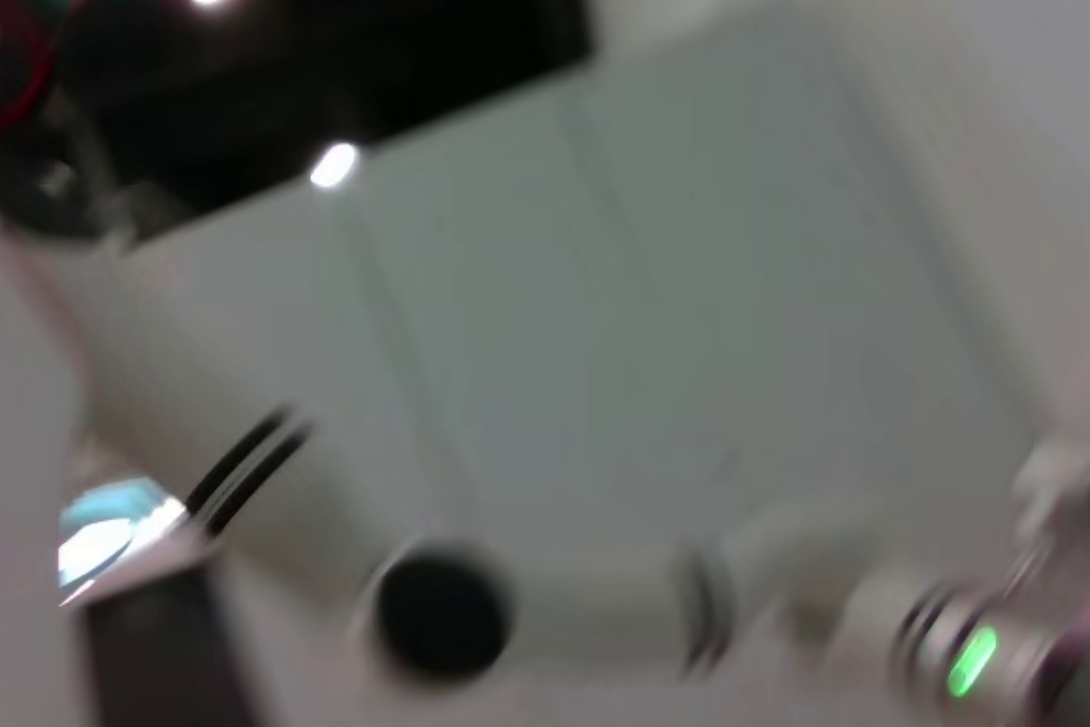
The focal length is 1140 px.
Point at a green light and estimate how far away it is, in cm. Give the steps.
Location: (972, 662)
Edges: (951, 694), (992, 629)
Size in pixels = sqrt((992 - 951)**2 + (694 - 629)**2) = 77 px
Real size ~ 3.1 cm
Distance = focal length * real size / size in pixels = 1140 * 3.1 / 77 = 45.9 cm
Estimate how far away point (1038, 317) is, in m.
1.165
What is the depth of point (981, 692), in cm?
42.5
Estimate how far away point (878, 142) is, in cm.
140.2
